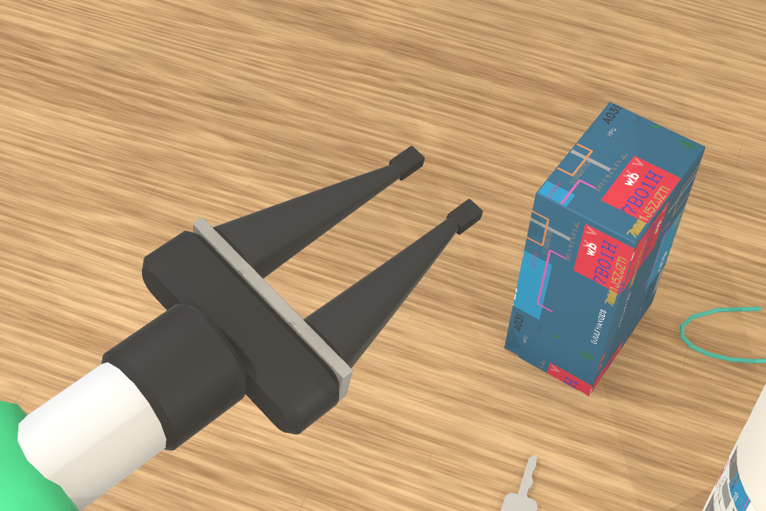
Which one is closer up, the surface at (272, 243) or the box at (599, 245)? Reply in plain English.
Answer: Looking at the surface at (272, 243) and the box at (599, 245), what sits nearer the lens is the surface at (272, 243).
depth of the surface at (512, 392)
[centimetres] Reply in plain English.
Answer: Looking through the camera, the surface at (512, 392) is about 82.4 centimeters away.
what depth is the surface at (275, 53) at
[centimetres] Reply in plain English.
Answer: The distance from the camera to the surface at (275, 53) is 101.2 centimeters.
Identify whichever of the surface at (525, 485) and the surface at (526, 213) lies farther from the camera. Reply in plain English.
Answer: Given the surface at (525, 485) and the surface at (526, 213), the farther one from the lens is the surface at (526, 213).
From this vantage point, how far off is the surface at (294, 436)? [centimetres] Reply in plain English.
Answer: The picture puts the surface at (294, 436) at a depth of 79.7 centimeters.
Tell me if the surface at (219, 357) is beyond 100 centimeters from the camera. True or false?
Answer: False.
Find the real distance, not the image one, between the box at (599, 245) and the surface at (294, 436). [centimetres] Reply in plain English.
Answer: Between the box at (599, 245) and the surface at (294, 436), the distance is 22.4 centimeters.
